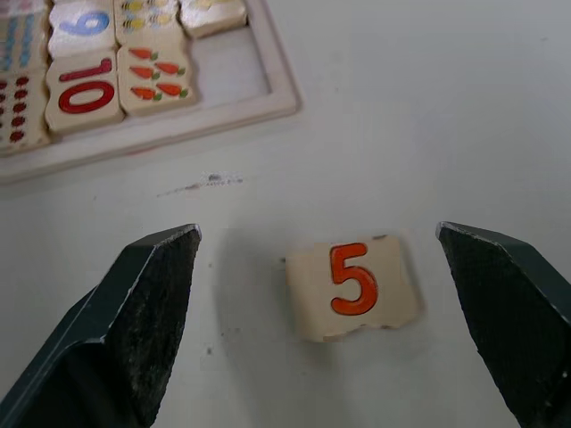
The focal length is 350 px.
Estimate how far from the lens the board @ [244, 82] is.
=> It's about 139 mm away.
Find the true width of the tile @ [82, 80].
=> It measures about 26 mm.
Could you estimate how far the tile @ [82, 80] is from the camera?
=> The camera is 137 mm from the tile @ [82, 80].
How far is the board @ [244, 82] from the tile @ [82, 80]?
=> Looks like 64 mm.
